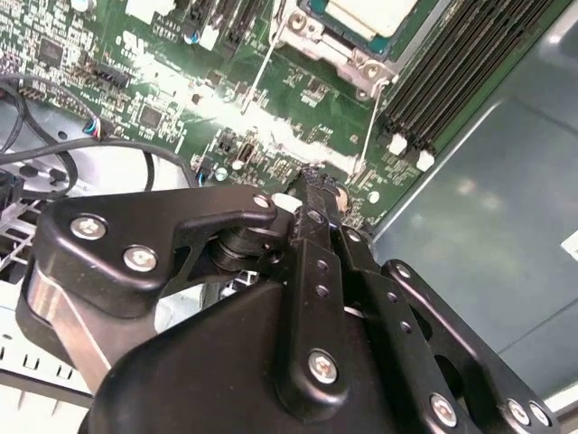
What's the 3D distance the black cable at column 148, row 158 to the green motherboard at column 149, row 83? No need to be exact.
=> 5 centimeters.
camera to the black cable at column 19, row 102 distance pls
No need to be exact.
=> 20 centimeters.
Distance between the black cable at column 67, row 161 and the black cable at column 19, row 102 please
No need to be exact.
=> 4 centimeters.
